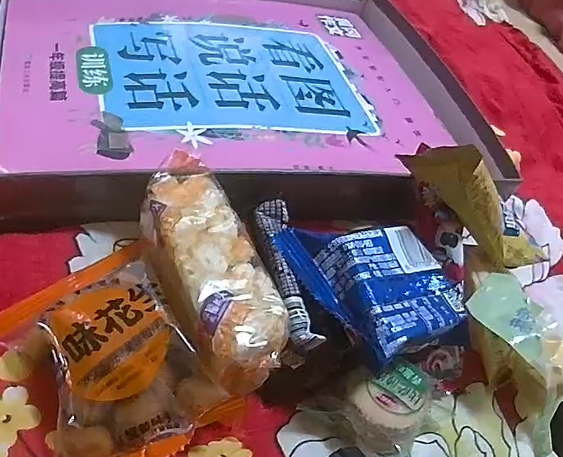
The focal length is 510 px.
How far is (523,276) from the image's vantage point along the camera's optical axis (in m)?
0.29

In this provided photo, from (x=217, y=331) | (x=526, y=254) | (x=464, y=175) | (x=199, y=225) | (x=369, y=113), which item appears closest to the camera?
(x=217, y=331)

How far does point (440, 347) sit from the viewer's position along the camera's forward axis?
0.22 metres

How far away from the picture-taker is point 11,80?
252mm

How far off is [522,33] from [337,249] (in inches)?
21.27

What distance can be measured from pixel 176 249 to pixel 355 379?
8.5 centimetres

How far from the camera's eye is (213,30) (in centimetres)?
33.7

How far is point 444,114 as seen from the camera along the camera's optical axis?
34.5cm

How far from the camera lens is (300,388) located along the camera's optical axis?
0.20 m

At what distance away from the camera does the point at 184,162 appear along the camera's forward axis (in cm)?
20.2

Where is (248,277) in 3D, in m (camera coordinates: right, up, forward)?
(-0.011, -0.016, 0.171)

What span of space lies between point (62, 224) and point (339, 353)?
129 mm

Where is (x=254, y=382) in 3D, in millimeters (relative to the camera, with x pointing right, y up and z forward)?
(-8, -48, 157)

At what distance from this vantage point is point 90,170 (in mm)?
190

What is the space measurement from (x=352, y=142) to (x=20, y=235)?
0.636 ft

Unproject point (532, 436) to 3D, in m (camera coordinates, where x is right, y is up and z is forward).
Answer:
(0.132, -0.092, 0.216)

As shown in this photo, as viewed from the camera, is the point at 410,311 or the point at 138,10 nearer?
the point at 410,311

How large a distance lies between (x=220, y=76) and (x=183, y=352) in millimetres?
198

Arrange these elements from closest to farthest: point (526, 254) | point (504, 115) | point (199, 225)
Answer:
point (199, 225)
point (526, 254)
point (504, 115)

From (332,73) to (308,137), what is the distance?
0.08 meters

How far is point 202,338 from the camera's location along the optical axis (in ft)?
0.51

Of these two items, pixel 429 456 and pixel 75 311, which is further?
pixel 429 456

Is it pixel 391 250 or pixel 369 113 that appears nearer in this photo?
pixel 391 250
